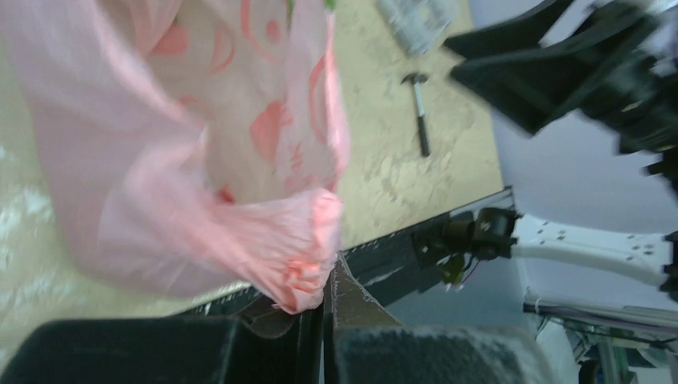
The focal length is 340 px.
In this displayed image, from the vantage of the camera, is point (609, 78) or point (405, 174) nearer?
point (609, 78)

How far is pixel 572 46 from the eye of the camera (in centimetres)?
22.8

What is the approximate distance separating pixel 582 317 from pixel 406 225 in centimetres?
50.2

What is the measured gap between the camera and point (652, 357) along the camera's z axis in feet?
4.00

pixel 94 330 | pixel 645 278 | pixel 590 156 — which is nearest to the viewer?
pixel 94 330

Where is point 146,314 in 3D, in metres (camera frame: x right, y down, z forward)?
(-0.218, 0.132, 0.376)

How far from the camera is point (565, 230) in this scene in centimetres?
54.1

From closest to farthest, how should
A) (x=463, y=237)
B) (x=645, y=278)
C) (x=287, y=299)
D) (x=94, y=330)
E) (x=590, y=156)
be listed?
(x=94, y=330) < (x=287, y=299) < (x=645, y=278) < (x=463, y=237) < (x=590, y=156)

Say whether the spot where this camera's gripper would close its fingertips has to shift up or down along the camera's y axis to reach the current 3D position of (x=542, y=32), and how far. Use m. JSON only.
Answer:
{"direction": "up", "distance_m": 0.172}

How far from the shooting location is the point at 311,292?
9.2 cm

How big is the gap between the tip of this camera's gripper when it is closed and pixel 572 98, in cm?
21.7

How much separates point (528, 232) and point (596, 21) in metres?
0.36

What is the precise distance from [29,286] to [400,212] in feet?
1.68

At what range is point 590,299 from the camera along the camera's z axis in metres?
0.78

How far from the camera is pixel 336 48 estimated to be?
1.880ft

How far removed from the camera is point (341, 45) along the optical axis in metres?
0.58

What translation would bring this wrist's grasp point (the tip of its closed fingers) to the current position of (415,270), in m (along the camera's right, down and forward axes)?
(0.139, 0.115, 0.486)

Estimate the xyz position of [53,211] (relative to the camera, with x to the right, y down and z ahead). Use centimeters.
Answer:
(-28.7, 1.6, 33.4)

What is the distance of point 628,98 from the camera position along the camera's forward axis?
0.882ft

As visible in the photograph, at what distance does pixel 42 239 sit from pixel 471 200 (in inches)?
28.91

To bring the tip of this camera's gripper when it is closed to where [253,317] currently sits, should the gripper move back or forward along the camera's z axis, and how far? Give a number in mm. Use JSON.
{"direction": "back", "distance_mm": 74}

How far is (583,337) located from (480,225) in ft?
2.63

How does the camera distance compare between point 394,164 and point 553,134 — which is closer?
point 394,164

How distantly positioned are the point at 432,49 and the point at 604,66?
55.5cm

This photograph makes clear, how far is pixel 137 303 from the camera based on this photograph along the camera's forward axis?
1.220 feet

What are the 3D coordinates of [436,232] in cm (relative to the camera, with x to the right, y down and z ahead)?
(18.0, 7.3, 67.4)
